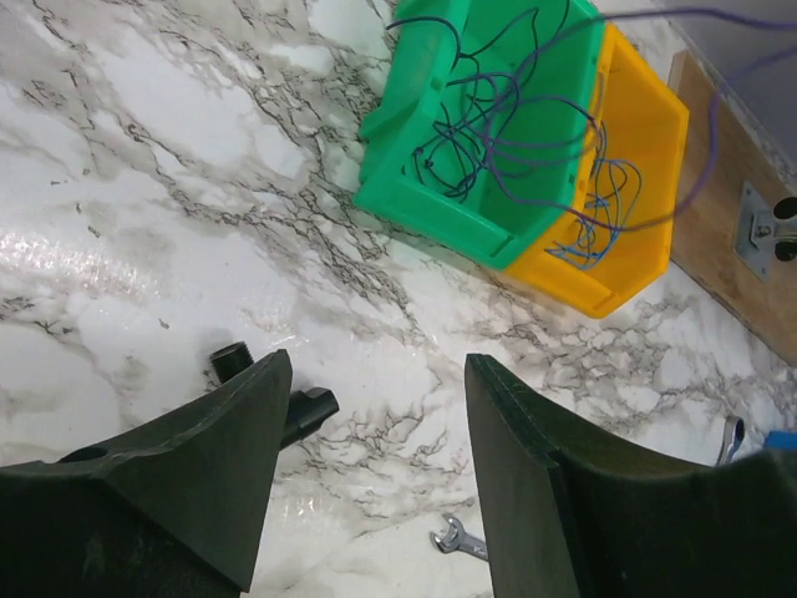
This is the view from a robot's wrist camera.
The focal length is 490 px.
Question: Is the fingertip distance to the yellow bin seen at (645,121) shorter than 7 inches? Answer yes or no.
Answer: No.

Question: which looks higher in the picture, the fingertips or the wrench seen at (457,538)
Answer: The fingertips.

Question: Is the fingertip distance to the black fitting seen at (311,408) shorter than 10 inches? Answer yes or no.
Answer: Yes.

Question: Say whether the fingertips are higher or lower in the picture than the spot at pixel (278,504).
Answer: Higher.

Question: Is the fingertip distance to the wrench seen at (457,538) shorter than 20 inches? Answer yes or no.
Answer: Yes.

